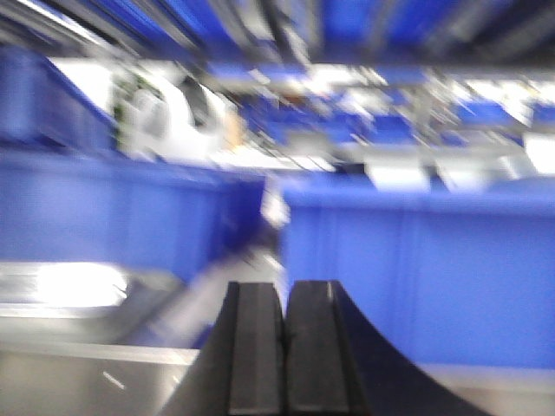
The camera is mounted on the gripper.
more distant: the spot at <400, 386> or the spot at <486, 277> = The spot at <486, 277>.
the spot at <348, 223> depth from viewpoint = 14.9 inches.
depth of the spot at <475, 289> = 14.5 inches.
depth reading for the spot at <24, 128> = 36.4 inches.
est. distance the spot at <475, 289> to the spot at <24, 128> = 36.3 inches.
